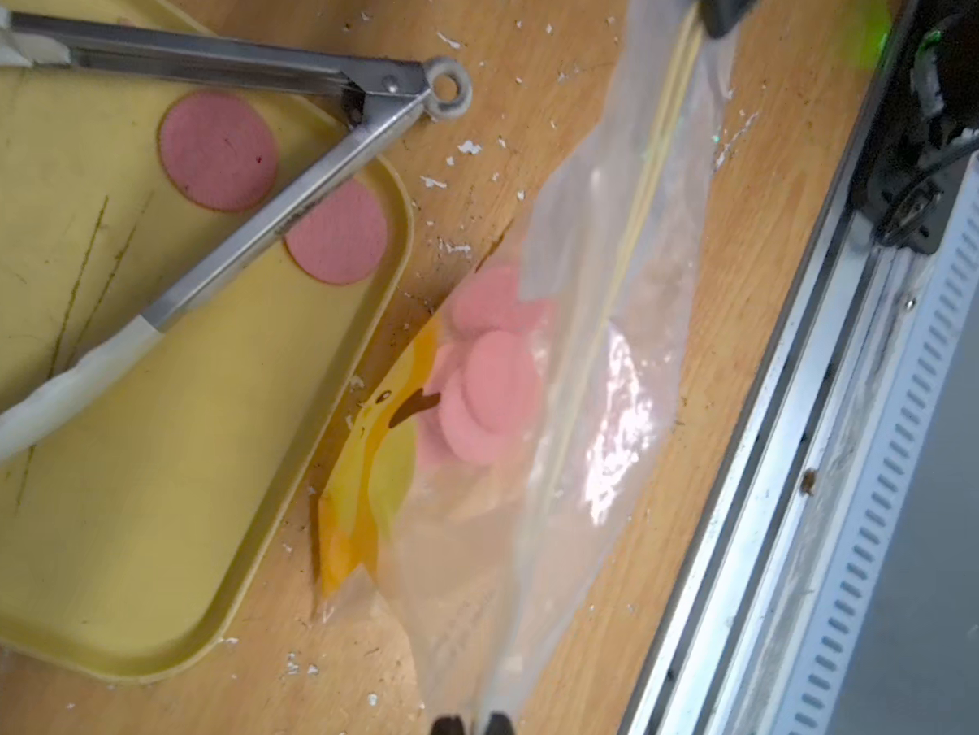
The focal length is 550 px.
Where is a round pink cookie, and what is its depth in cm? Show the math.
Position in the image: (213, 139)
Edges: (178, 186), (259, 115)
Apparent span = sqrt((259 - 178)^2 + (186 - 115)^2) = 108 px
Real span ≈ 4.3 cm
Depth = focal length * real span / apparent span = 550 * 4.3 / 108 = 21.9 cm
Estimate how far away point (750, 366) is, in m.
0.314
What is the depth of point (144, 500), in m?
0.213
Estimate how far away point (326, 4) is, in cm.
23.6
